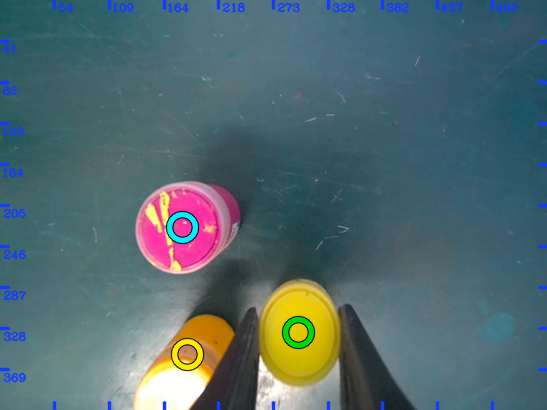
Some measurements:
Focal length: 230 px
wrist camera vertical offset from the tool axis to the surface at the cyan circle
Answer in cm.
up: 3.7 cm
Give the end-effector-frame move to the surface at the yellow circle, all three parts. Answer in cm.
left: 4.4 cm / down: 0.8 cm / back: 0.7 cm
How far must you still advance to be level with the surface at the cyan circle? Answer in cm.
1.1 cm
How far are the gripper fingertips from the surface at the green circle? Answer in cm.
0.7 cm
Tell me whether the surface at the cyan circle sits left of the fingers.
yes
